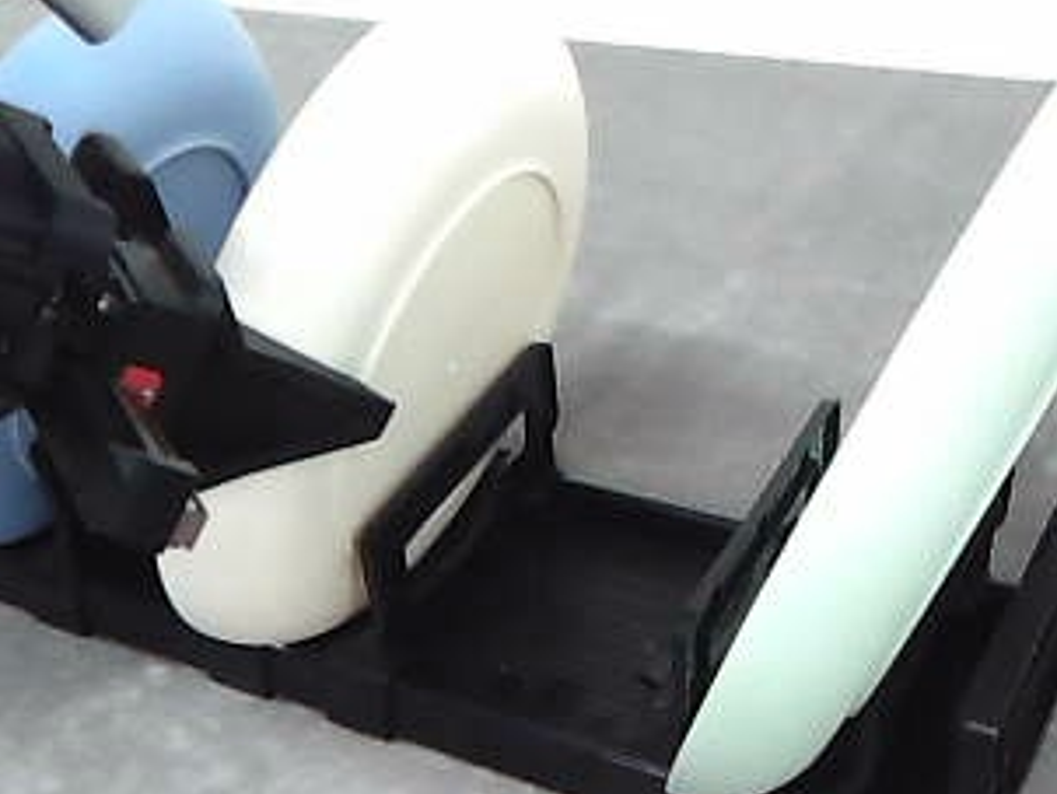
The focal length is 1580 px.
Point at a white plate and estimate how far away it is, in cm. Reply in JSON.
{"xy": [407, 229], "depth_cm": 36.4}
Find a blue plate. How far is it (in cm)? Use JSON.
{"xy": [218, 85], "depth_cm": 45.7}
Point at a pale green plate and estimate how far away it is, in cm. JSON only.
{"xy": [918, 487], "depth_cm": 29.8}
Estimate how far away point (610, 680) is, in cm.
47.1
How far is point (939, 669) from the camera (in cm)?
42.7
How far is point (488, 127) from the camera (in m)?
0.378
